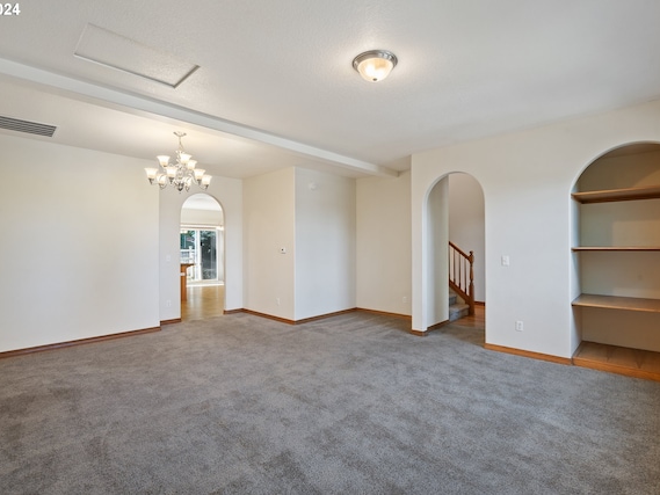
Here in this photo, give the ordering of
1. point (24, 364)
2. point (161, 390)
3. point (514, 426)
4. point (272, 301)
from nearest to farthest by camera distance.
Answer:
point (514, 426) → point (161, 390) → point (24, 364) → point (272, 301)

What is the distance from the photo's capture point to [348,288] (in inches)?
271

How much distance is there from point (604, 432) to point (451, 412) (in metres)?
1.04

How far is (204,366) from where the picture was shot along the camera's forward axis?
389 cm

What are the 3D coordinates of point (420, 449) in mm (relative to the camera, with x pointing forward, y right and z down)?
(2240, 604, 1345)

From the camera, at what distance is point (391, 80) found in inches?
113

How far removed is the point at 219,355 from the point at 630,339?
16.7 ft

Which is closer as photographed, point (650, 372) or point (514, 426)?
point (514, 426)

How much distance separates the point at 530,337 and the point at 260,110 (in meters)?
4.05

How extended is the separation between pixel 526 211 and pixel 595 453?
2687 millimetres

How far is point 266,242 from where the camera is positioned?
6511mm

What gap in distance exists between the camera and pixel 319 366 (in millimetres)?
3815

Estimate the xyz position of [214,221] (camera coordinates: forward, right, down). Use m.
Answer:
(12.62, -4.27, -0.94)

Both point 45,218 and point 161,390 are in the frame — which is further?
point 45,218

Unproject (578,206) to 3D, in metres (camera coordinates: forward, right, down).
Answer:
(4.20, 3.14, -0.51)

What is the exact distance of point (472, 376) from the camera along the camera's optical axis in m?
3.48

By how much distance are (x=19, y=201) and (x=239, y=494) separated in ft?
15.5

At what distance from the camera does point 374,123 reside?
3.86 metres

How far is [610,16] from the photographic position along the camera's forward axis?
2.05 m

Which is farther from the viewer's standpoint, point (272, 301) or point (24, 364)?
point (272, 301)

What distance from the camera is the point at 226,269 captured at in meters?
6.84

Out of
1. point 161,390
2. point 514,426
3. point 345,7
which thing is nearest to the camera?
point 345,7

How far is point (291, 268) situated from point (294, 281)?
0.23m
